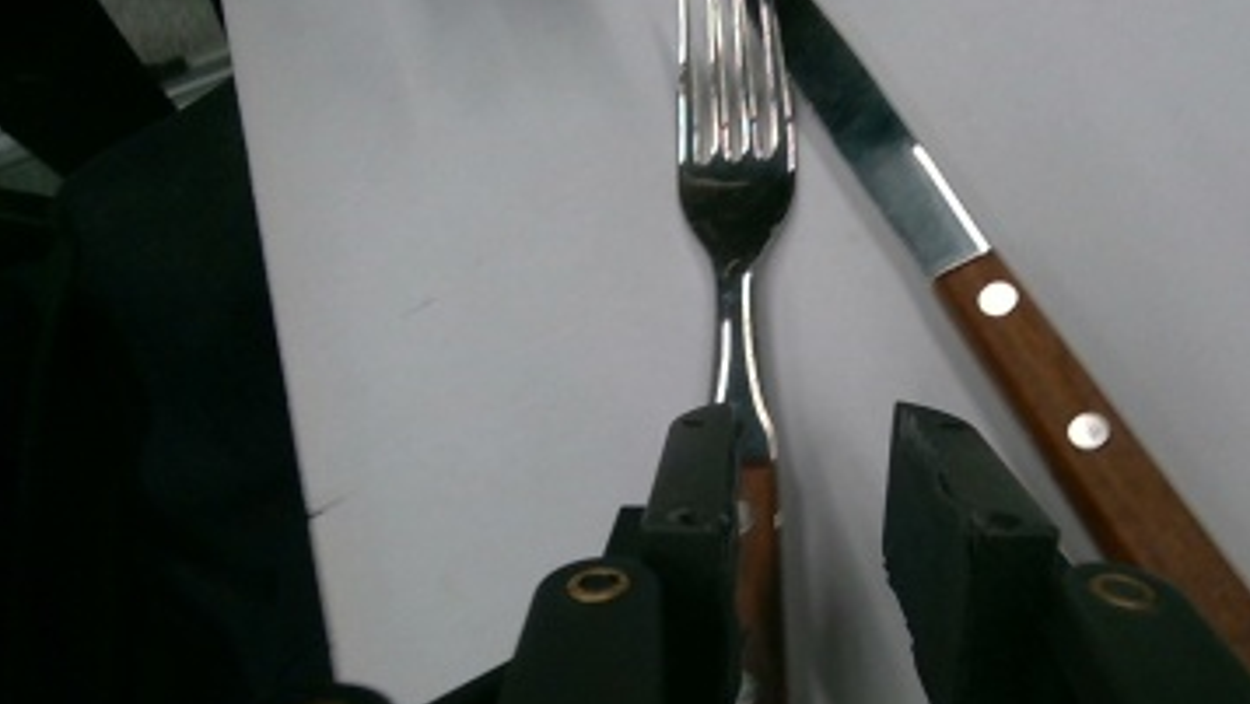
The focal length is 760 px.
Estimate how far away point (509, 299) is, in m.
0.153
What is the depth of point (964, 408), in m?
0.135
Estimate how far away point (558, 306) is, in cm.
15.1
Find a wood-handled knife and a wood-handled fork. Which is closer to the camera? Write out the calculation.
Wood-handled knife: pixel (1027, 369), depth ≈ 12.6 cm
Wood-handled fork: pixel (737, 197), depth ≈ 15.0 cm
Comparison: 12.6 < 15.0
Closer to the camera: wood-handled knife
